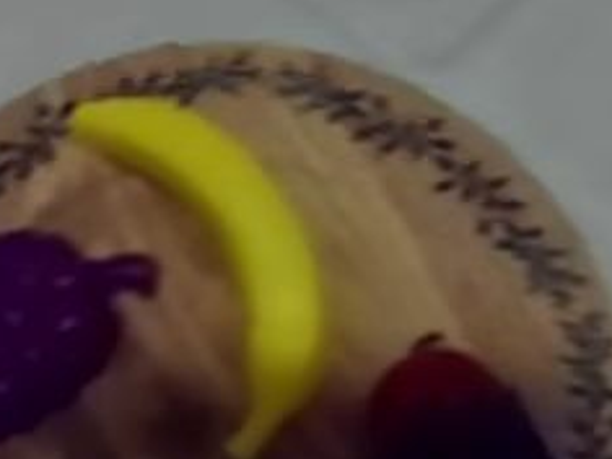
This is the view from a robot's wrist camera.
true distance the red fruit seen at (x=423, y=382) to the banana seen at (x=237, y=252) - 0.080 m
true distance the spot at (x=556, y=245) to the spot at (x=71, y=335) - 0.181 m
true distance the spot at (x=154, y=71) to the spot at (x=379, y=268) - 0.122 m
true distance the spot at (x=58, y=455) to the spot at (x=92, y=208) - 0.095 m
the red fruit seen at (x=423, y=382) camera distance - 0.323 m
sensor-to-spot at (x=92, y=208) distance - 0.387 m
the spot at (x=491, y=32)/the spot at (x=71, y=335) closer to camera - the spot at (x=71, y=335)
